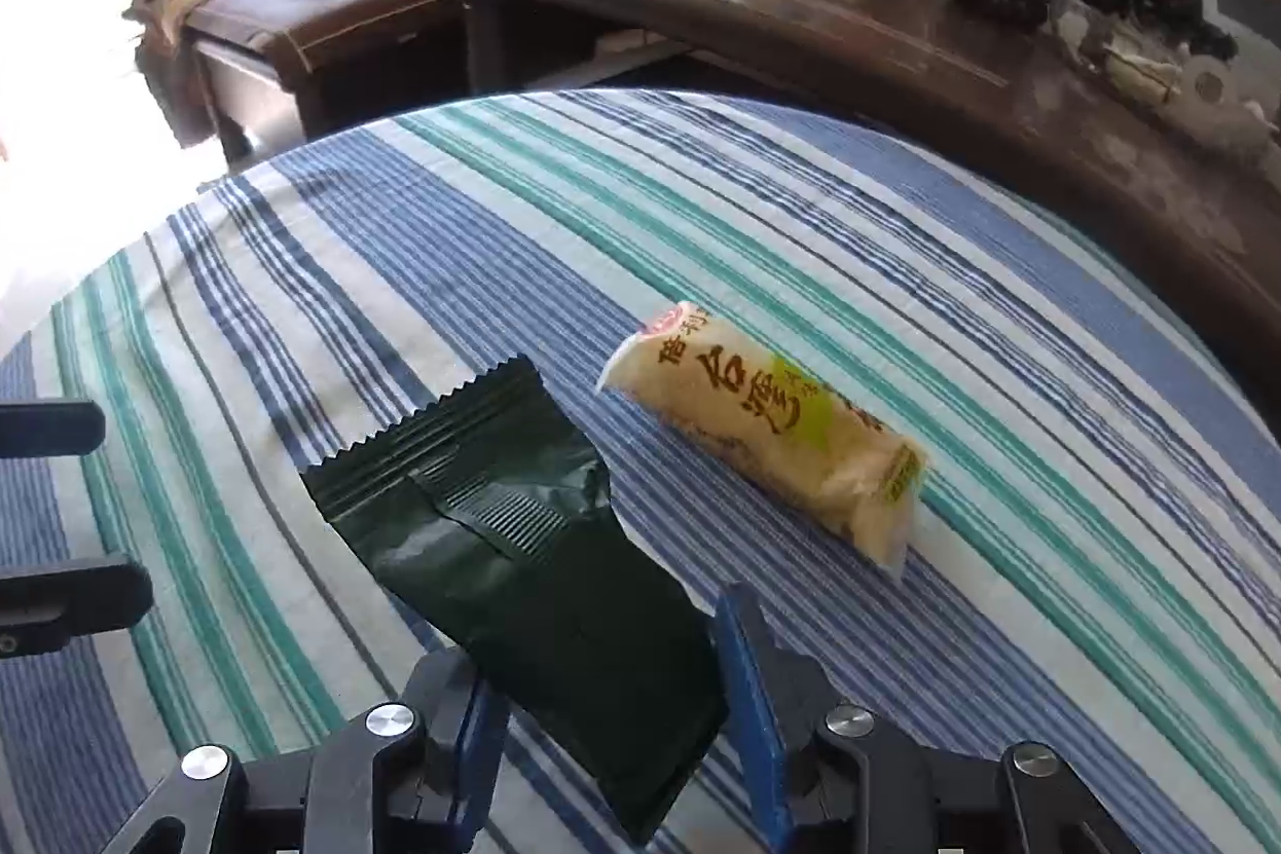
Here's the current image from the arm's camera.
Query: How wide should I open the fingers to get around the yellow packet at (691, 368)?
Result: 3.0 centimetres
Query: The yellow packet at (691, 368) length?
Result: 8.4 centimetres
